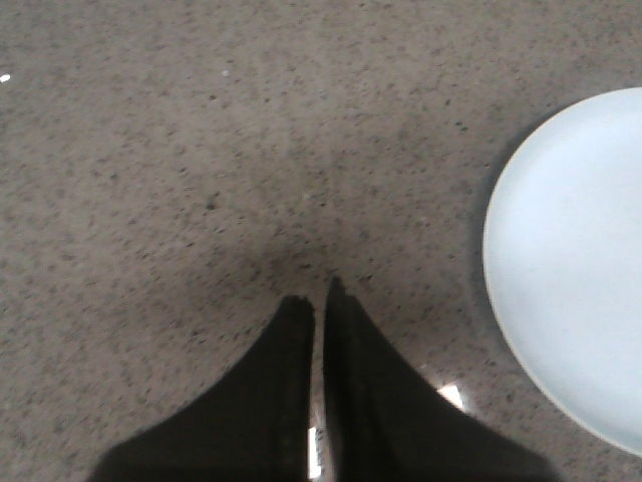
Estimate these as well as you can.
[INFO] real distance the surface at column 372, row 463 to the surface at column 277, row 76: 24.7 centimetres
[INFO] the surface at column 410, row 48 camera depth: 28.3 centimetres
[INFO] the surface at column 36, row 50 distance from viewpoint: 29.3 centimetres
[INFO] the surface at column 36, row 50 to the surface at column 343, row 68 straight line: 18.2 centimetres
[INFO] range the surface at column 322, row 143 to the surface at column 410, row 48: 7.5 centimetres
[INFO] closest between the surface at column 372, row 463 and the surface at column 343, row 68: the surface at column 372, row 463
